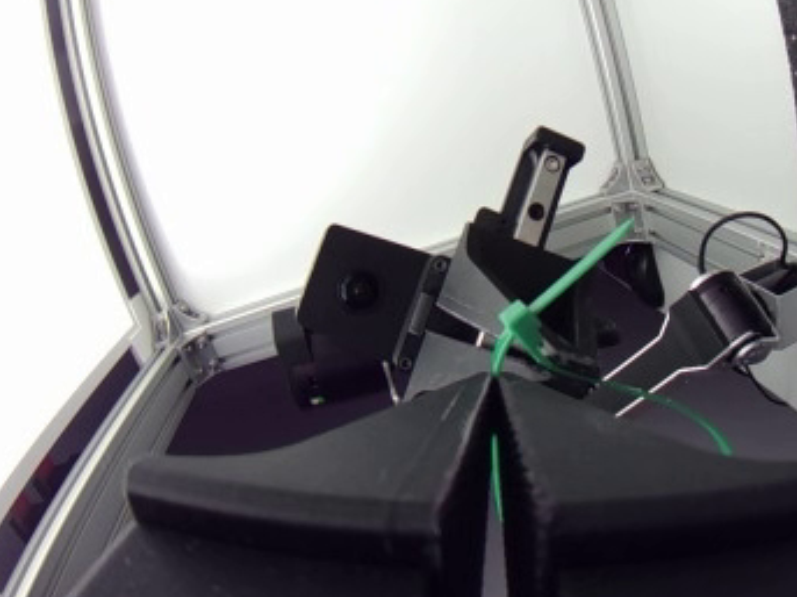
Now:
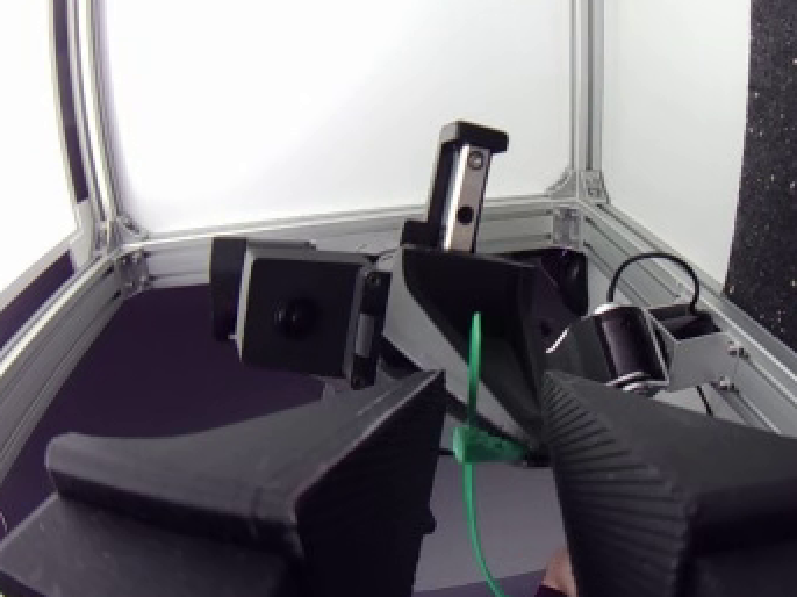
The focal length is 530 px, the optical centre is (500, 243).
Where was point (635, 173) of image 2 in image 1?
[685, 150]
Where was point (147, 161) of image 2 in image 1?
[193, 243]
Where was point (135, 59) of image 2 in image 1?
[160, 143]
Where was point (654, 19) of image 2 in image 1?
out of view
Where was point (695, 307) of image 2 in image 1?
[785, 260]
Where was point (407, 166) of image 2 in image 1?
[455, 200]
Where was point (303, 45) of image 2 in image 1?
[328, 96]
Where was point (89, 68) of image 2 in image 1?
[114, 161]
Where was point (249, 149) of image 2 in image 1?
[296, 211]
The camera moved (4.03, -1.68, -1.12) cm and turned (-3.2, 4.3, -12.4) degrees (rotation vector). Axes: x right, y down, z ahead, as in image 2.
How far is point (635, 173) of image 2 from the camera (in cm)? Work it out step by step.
Match in image 1: (685, 150)
Lens distortion: too large to triangulate
Estimated depth: about 68.7 cm
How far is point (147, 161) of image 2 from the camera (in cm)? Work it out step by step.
Match in image 1: (193, 243)
Lens distortion: too large to triangulate
Estimated depth: about 66.8 cm
